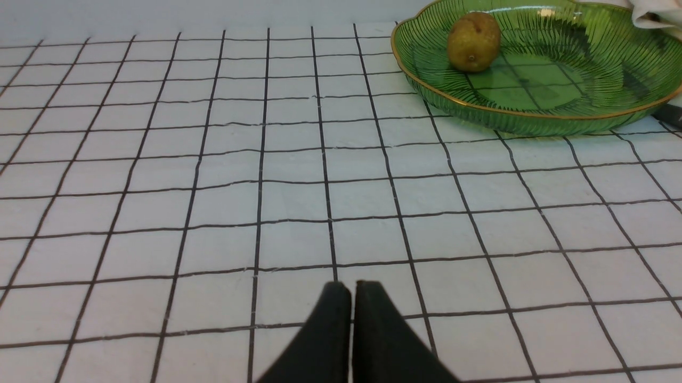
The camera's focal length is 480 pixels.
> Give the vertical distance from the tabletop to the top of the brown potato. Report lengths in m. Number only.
0.049
